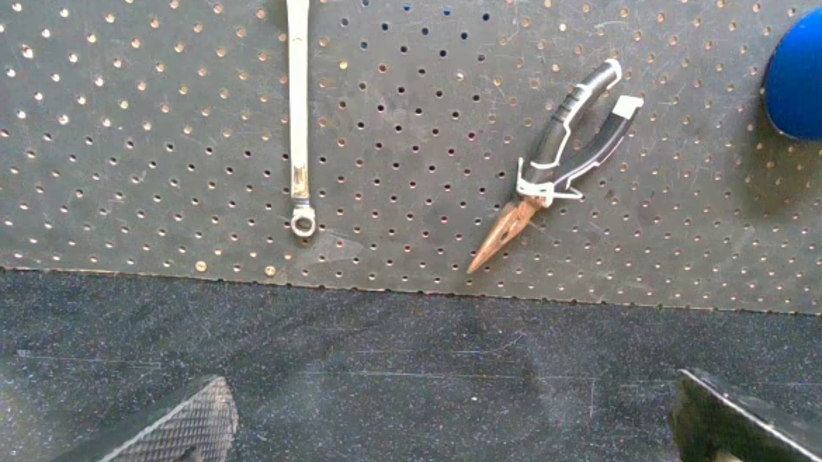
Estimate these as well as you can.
Question: Would lining up on the pegboard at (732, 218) mean heading right? (yes/no)
Answer: yes

Question: How far must the fingertips go to be at the wrench? Answer in millimetres.
Answer: My estimate: 268mm.

Question: tcp to the pegboard along the approach axis, how far
Answer in millimetres.
Answer: 269mm from the fingertips.

